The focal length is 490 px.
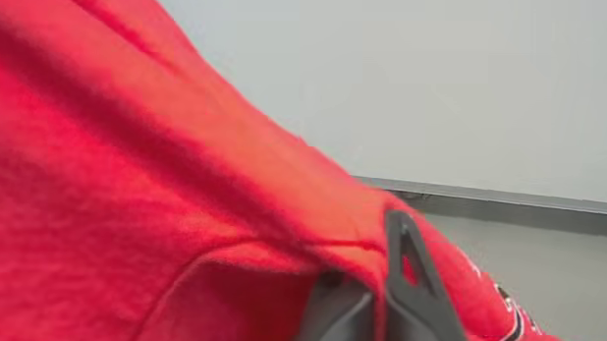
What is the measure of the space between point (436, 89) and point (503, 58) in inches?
3.57

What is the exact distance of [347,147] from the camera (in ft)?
2.341

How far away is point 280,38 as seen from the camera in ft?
2.122

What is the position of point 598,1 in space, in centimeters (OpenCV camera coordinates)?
(30.1, -17.3, 45.9)

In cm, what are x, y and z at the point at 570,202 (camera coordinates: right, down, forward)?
(35.9, 4.4, 60.8)

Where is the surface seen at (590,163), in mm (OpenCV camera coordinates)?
(360, -9, 563)

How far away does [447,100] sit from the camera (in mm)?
597

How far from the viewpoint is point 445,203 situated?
0.766m

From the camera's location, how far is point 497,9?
1.660 feet

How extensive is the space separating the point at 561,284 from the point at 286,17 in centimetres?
50.1

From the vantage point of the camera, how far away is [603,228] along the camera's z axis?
65.2 centimetres

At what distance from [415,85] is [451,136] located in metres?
0.086

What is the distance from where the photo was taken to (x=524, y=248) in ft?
2.152

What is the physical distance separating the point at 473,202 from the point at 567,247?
0.161 m

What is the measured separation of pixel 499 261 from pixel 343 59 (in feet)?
1.162

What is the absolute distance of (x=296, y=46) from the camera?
644 mm

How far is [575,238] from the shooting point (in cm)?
64.9
